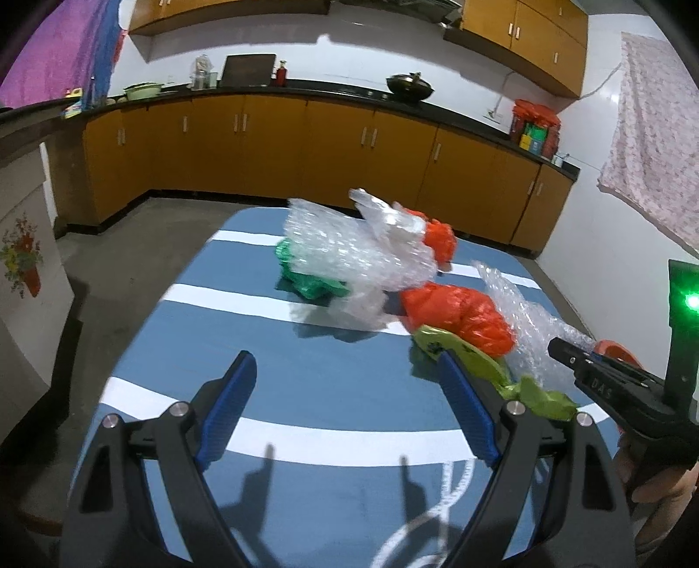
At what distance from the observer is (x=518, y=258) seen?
173.5 centimetres

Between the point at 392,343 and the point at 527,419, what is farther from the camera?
the point at 392,343

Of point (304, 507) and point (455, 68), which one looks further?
point (455, 68)

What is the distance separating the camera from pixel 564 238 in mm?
1480

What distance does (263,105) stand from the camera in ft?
3.983

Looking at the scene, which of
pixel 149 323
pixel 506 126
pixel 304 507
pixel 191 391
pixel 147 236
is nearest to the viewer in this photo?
pixel 304 507

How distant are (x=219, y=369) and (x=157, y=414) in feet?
0.223

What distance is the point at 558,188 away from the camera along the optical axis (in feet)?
4.578

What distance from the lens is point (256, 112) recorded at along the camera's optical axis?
1241 millimetres

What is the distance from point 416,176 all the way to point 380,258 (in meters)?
1.426

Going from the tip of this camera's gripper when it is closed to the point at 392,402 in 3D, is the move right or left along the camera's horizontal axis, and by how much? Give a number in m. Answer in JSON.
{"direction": "right", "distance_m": 0.036}

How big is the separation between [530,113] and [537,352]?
7.254 feet

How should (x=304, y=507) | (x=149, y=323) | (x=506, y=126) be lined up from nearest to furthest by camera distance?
(x=304, y=507) → (x=149, y=323) → (x=506, y=126)

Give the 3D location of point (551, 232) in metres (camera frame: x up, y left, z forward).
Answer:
(0.416, -1.571, 1.617)

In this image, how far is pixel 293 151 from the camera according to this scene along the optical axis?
140.1cm

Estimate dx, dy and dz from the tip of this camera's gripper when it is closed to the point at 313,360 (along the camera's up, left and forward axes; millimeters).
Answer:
(-29, 30, 93)

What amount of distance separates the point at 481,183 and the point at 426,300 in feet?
5.227

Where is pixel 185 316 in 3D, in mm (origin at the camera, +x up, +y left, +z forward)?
(-30, 162, 230)

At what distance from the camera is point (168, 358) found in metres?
0.188

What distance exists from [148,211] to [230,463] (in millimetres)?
1903

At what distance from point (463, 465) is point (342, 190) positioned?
61.99 inches

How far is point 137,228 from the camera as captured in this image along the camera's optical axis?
1224mm

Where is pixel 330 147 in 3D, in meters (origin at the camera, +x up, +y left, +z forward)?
(0.793, 0.101, 1.388)

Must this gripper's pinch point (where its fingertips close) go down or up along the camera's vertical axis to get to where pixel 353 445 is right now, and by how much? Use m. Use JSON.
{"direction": "down", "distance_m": 0.080}

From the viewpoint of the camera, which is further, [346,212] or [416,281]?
[346,212]

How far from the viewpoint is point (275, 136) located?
134.1 centimetres

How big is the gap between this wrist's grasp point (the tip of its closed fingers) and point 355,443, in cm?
8.8
